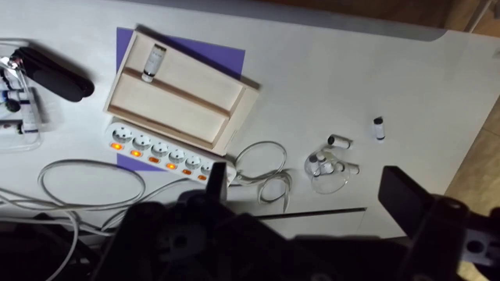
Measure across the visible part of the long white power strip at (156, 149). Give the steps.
Physical size ≈ 31.3 cm
Edge pixels: (106, 132), (234, 178)
Size in the image = √((234 − 106)² + (178 − 132)²) = 136 px
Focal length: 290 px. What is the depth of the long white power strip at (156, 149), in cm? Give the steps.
Distance = focal length × physical size / size in the image = 290 × 31.3 / 136 = 66.7 cm
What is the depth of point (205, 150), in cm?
70.3
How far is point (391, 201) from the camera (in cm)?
14.8
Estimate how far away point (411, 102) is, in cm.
82.0
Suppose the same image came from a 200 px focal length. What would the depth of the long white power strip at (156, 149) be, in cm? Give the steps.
Distance = focal length × physical size / size in the image = 200 × 31.3 / 136 = 46.0 cm
